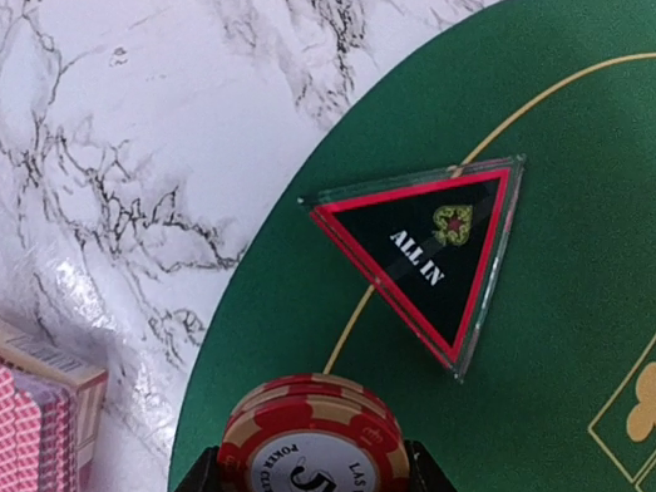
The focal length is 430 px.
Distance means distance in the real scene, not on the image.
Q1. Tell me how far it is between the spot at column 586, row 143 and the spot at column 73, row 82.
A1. 18.1cm

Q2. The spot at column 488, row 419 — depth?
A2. 12.5cm

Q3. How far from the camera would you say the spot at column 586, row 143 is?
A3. 13.0cm

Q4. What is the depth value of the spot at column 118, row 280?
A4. 12.4cm

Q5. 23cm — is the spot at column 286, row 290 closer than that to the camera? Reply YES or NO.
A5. YES

